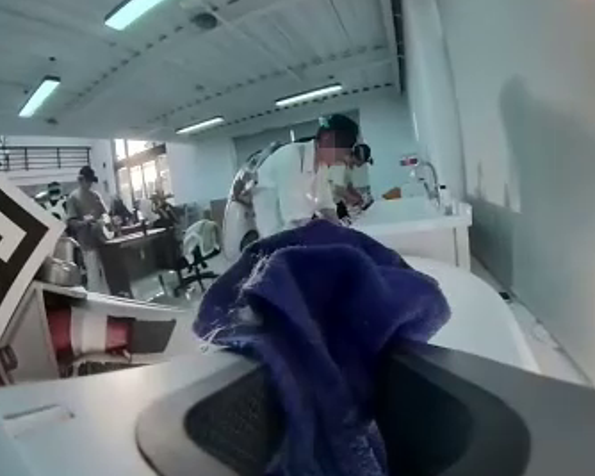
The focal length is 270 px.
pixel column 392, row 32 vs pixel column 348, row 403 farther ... pixel column 392, row 32
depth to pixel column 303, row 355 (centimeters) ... 8.7
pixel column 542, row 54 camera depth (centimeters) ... 39.9
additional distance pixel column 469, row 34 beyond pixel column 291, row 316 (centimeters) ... 75.7
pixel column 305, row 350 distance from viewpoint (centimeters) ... 8.7
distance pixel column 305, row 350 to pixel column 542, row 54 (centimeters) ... 82.4
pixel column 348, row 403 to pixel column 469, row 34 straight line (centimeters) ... 143.0
